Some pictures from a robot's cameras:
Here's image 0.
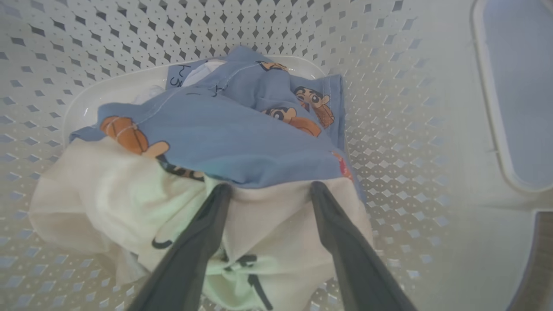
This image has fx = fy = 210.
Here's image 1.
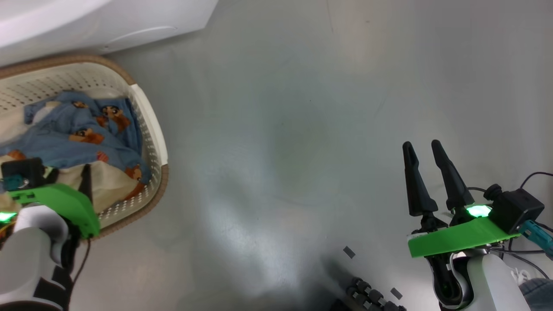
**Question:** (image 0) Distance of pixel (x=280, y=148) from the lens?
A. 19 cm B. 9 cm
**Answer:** B.

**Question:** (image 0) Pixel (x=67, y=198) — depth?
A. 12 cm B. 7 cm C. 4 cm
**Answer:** A.

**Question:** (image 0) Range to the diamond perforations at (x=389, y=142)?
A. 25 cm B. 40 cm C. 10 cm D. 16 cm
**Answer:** D.

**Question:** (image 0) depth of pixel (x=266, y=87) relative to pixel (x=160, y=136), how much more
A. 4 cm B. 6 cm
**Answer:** B.

